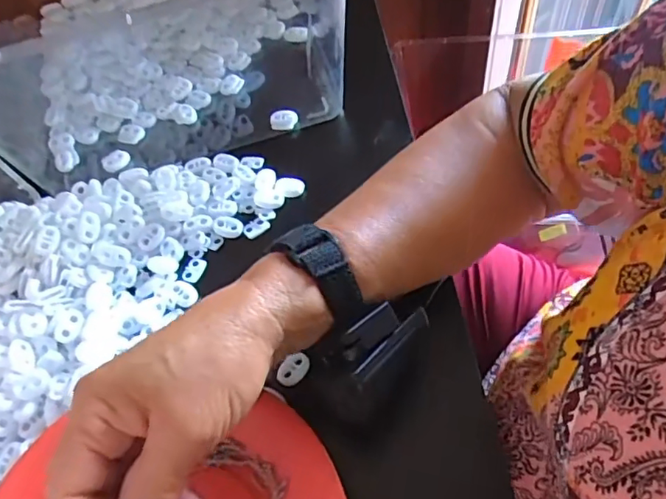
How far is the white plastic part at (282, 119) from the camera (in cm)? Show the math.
Edge pixels: (269, 120), (298, 120)
True size ≈ 2.4 cm
Size in pixels = 298 − 269 = 29 px
Focal length ≈ 550 px
Distance = focal length × true size / size in pixels = 550 × 2.4 / 29 = 45.5 cm
